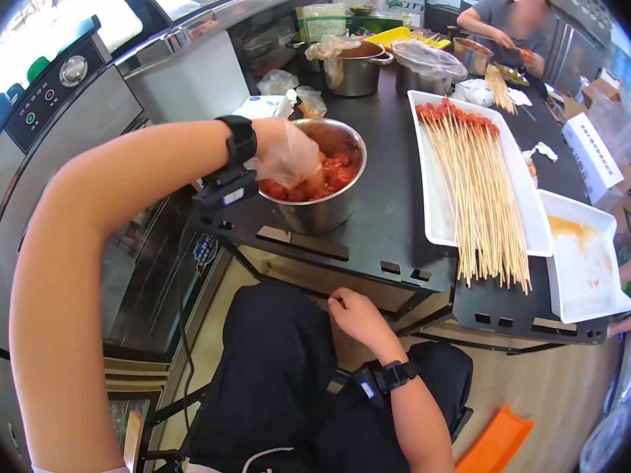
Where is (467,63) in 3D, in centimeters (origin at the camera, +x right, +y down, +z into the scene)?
(52.9, -60.0, 55.3)

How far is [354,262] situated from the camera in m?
0.350

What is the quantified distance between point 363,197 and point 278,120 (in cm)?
22.1

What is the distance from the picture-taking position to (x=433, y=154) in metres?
0.407

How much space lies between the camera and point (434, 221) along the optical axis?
1.164ft

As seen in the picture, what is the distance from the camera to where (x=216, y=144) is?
18.1 centimetres

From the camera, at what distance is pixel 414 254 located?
34.2 centimetres

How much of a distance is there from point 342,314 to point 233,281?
56.0cm

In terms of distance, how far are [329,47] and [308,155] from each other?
372 millimetres

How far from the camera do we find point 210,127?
0.177m

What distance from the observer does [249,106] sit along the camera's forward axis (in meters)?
0.472

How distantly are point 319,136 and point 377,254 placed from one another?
20.2 cm

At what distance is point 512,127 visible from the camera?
45.8cm

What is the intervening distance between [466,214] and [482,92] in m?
0.420

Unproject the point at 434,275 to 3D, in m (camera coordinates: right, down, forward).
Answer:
(0.176, 0.057, 0.326)

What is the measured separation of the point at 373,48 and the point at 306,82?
0.267 m

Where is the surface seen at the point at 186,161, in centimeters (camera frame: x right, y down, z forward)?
(-10.6, -6.2, 17.2)

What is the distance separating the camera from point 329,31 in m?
0.511
